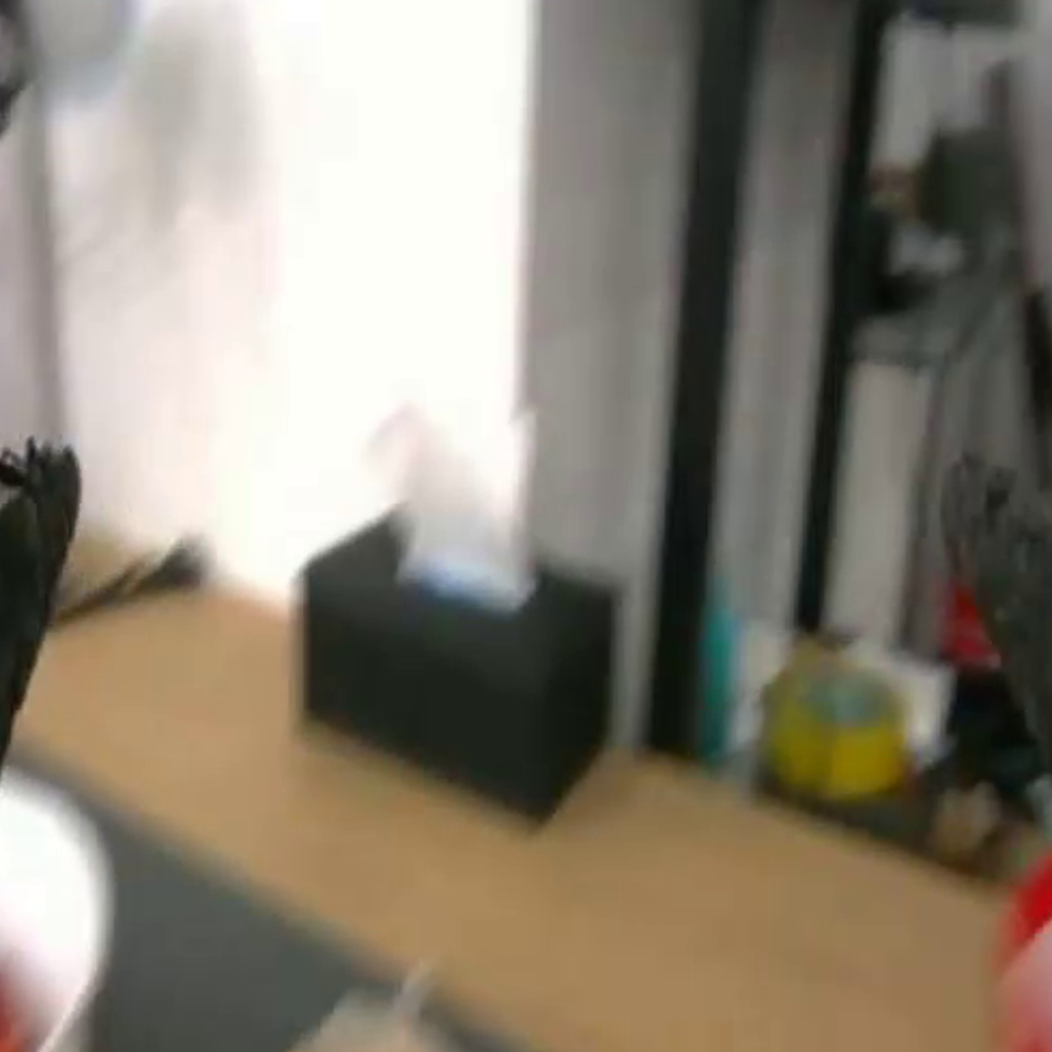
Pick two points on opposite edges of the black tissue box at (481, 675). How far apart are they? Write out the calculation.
True span ~ 21.5 cm
Endpoints: (301, 622), (607, 712)
Span in the image = sqrt((607 - 301)**2 + (712 - 622)**2) = 319 px
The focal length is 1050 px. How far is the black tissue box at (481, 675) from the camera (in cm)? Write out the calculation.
Distance = focal length * true span / span in the image = 1050 * 21.5 / 319 = 70.8 cm
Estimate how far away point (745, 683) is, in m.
1.05
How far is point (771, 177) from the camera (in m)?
1.11
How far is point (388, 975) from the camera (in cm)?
55.7
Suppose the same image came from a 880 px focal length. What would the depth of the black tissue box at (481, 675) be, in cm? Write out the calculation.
Distance = focal length * true span / span in the image = 880 * 21.5 / 319 = 59.3 cm
